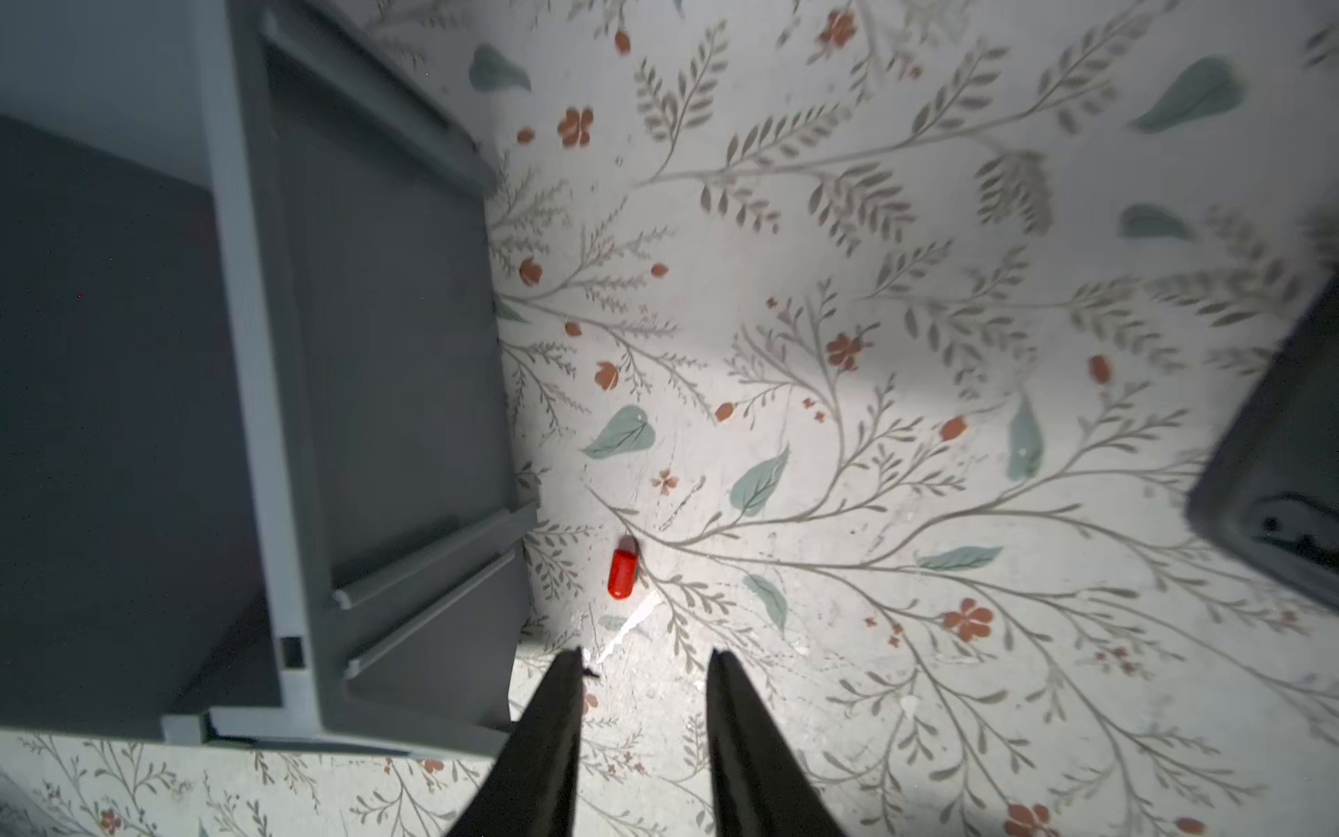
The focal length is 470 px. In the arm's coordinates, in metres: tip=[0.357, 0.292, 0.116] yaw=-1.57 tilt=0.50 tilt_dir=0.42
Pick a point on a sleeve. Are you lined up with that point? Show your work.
Sleeve: pixel (622, 572)
Spot straight below the gripper: (706, 539)
Offset right in the image ~ -0.035 m
Offset up in the image ~ -0.014 m
Image right, in the arm's axes = (cos(yaw), sin(yaw)) = (cos(-1.57), sin(-1.57)) = (0.001, -1.000)
Image up, in the arm's axes = (-sin(yaw), cos(yaw)) = (1.000, 0.001)
Move = offset right * image right + offset up * image up = -0.035 * (0.001, -1.000) + (-0.014) * (1.000, 0.001) = (-0.014, 0.035) m
New position = tip + move = (0.357, 0.292) + (-0.014, 0.035) = (0.343, 0.327) m
Length of the move = sqrt((-0.014)**2 + 0.035**2) = 0.038 m
Lined up (within 0.02 m)? 0.038 >= 0.02, so no
